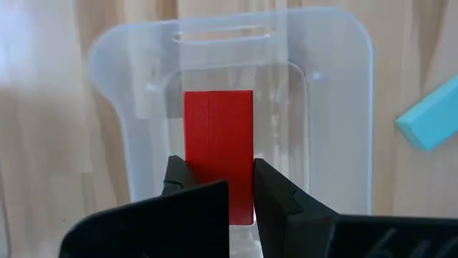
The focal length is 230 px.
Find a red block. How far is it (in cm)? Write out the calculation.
Position in the image: (218, 110)
Opposite edges: (185, 157), (252, 157)
Size in pixels = 252 - 185 = 67 px
True size ~ 2.8 cm
Distance = focal length * true size / size in pixels = 230 * 2.8 / 67 = 9.6 cm
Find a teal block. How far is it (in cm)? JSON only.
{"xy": [426, 124], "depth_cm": 17.3}
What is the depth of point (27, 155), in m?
0.208
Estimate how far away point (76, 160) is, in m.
0.206
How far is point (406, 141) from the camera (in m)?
0.187
